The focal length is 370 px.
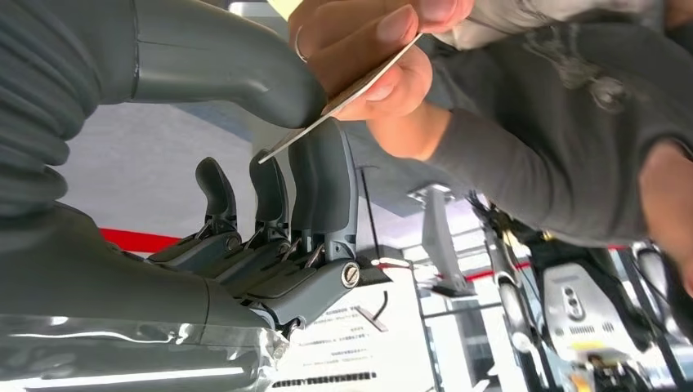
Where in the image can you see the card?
(341, 98)

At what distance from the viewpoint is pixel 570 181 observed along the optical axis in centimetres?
55.8
